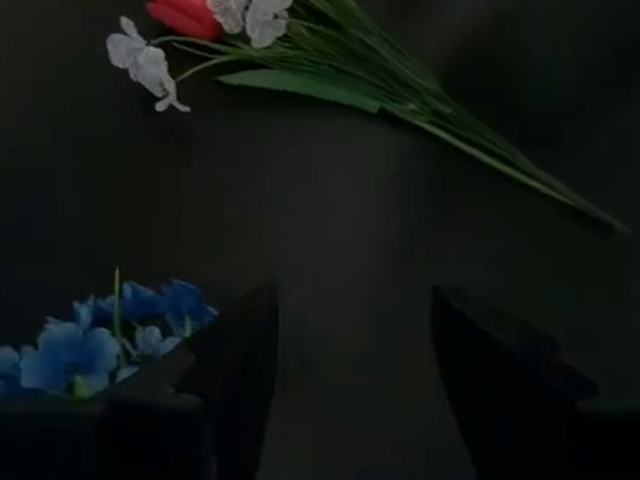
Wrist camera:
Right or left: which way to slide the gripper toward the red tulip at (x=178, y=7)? Left!
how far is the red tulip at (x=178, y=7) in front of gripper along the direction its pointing About 0.199 m.
